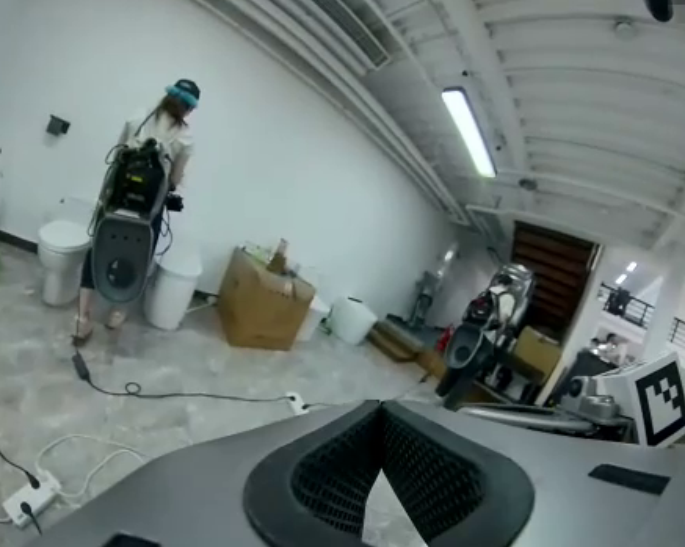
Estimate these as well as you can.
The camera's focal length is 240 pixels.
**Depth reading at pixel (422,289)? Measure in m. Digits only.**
4.21

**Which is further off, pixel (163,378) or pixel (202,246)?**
pixel (202,246)

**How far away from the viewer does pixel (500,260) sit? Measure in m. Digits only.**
4.70

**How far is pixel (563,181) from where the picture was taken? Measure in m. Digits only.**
1.67

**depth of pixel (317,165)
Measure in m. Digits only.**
2.49

